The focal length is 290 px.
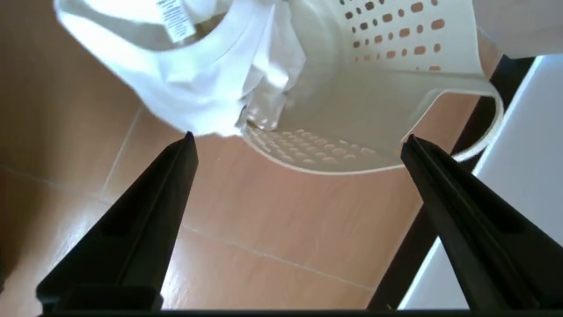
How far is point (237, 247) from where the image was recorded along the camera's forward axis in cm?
72.8

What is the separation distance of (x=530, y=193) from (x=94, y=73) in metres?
1.011

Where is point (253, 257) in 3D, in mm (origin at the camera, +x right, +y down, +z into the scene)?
(-64, 263, 747)

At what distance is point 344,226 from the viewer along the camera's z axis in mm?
823

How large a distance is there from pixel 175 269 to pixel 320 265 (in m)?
0.396

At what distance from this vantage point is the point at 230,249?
723 mm

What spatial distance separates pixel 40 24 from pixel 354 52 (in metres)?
0.630

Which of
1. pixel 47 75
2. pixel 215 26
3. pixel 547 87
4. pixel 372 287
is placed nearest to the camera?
pixel 215 26

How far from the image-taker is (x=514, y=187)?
709mm

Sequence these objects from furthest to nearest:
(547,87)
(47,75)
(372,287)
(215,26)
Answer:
(372,287), (547,87), (47,75), (215,26)

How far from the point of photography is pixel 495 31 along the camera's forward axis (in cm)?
76.7

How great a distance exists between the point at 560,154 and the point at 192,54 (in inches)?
32.77

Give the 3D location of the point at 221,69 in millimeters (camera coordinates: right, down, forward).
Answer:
(-59, -92, 298)

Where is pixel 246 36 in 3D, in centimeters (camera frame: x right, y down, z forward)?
(-3.2, -12.5, 29.5)

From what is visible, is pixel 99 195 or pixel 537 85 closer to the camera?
pixel 99 195

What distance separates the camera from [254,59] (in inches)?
12.32

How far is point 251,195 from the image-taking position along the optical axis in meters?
0.717

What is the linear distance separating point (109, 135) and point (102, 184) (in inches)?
4.23

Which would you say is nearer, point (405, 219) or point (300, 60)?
point (300, 60)

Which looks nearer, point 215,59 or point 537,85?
point 215,59

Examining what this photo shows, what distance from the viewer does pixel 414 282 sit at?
2.756 feet

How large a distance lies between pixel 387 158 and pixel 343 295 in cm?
62.1

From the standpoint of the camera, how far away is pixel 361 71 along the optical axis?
625 millimetres
